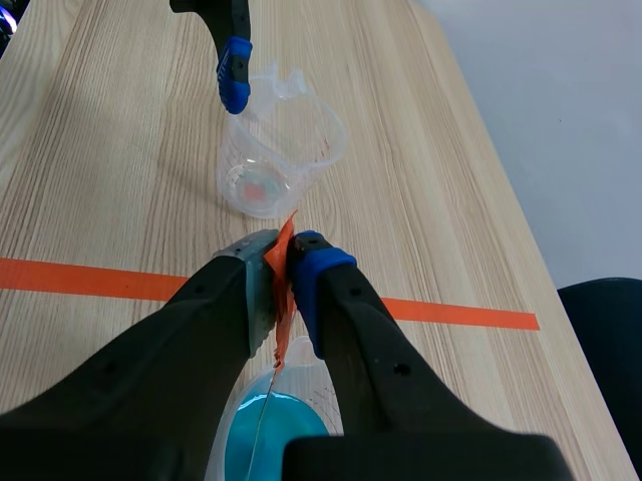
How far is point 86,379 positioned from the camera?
61 millimetres

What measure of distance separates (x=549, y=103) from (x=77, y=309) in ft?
2.886

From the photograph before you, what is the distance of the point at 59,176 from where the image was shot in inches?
11.03

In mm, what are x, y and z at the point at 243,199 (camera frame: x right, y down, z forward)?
(-66, -30, 311)

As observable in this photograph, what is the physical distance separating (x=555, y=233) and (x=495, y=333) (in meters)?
0.685

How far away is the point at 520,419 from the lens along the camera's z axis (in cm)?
36.0

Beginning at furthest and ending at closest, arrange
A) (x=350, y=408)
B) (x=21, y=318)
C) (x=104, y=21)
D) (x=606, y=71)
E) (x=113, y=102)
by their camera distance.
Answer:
(x=606, y=71) → (x=104, y=21) → (x=113, y=102) → (x=21, y=318) → (x=350, y=408)

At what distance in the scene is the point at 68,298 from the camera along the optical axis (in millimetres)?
243

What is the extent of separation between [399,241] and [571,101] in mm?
613

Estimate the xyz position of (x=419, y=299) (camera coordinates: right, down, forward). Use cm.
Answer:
(9.0, 5.9, 38.0)

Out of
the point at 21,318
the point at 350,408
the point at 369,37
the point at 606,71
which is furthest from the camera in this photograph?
the point at 606,71

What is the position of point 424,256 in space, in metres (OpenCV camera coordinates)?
(0.103, 0.019, 0.414)

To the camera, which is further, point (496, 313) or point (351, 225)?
point (496, 313)

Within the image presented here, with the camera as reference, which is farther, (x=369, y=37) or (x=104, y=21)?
(x=369, y=37)

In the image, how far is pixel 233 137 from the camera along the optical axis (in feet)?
0.913

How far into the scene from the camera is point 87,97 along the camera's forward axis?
32.5 centimetres

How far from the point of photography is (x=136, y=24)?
39.5 centimetres

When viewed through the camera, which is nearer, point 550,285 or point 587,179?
point 550,285

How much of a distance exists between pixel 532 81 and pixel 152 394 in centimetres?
90.8

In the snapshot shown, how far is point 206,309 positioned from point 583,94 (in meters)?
0.902

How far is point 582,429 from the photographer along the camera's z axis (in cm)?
39.1

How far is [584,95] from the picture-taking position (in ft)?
2.473

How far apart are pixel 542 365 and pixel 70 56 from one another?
543mm
